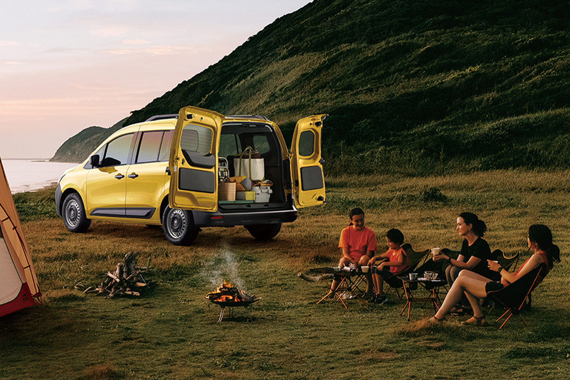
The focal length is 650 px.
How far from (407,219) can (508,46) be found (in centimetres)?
4109

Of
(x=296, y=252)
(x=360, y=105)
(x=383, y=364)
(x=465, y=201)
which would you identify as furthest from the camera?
(x=360, y=105)

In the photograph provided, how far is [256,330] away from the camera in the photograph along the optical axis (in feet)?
23.8

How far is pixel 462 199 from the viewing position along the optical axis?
20.1m

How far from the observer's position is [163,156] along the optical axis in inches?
474

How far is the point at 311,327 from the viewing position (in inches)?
290

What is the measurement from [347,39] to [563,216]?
5230 cm

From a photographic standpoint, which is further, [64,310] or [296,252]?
[296,252]

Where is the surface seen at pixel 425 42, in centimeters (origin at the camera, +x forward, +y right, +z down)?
(5838, 1270, -1334)

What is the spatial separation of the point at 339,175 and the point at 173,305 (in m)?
24.0

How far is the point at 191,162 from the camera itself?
417 inches

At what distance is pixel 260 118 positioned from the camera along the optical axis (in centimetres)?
1176

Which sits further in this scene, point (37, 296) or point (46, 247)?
point (46, 247)

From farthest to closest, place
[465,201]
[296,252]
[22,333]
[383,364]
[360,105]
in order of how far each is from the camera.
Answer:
1. [360,105]
2. [465,201]
3. [296,252]
4. [22,333]
5. [383,364]

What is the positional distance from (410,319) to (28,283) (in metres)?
4.70

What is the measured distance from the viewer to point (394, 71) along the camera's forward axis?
55.2 m

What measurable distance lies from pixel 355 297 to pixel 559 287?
2.97m

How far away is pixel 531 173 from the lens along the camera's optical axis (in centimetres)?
2786

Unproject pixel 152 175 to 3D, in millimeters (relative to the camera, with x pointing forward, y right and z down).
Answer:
(12086, -2477, -262)

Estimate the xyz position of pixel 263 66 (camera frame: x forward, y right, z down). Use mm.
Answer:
(73438, -2459, -14081)

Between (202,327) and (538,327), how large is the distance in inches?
148

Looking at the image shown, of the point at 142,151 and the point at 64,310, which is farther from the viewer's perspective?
the point at 142,151

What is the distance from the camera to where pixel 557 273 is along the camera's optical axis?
1005 cm
